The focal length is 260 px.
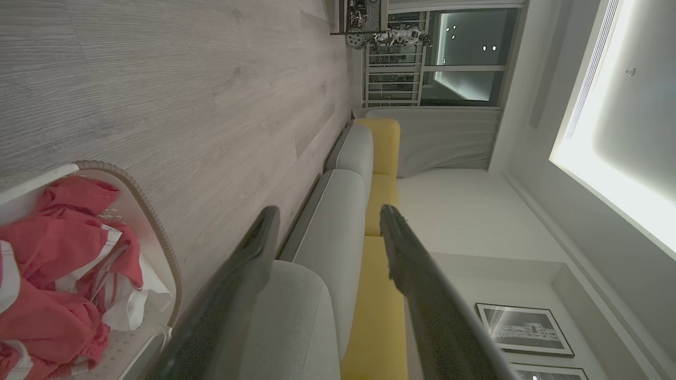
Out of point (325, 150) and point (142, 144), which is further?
point (325, 150)

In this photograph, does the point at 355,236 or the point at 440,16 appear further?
the point at 440,16

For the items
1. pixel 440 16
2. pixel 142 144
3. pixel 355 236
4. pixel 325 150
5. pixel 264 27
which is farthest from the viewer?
pixel 440 16

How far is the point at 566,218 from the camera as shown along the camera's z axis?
2644 mm

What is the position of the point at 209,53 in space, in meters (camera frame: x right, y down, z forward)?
(-0.344, -0.349, 0.693)

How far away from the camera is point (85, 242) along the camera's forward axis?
0.30 metres

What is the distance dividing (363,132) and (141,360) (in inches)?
100.71

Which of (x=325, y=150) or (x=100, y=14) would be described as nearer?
(x=100, y=14)

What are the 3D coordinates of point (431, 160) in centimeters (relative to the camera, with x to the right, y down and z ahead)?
(142.8, -31.2, 385.3)

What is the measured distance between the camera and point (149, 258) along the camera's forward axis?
403mm

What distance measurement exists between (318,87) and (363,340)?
1.62 m

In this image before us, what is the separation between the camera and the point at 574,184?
2.56 m

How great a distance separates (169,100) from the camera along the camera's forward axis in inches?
22.51

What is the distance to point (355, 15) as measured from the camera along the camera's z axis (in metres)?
2.94

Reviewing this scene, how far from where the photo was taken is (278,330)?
1.892 ft

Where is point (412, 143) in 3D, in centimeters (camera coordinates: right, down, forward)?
(112.3, -54.8, 379.1)

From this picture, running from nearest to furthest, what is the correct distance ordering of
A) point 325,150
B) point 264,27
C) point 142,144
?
point 142,144
point 264,27
point 325,150

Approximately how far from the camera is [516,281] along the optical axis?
2467 mm

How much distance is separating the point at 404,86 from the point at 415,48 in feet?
1.69

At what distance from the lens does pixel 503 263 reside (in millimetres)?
2387

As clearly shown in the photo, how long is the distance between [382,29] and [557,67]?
7.668 feet

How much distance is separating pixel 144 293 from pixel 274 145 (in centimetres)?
84.7

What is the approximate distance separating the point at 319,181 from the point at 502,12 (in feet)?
11.23
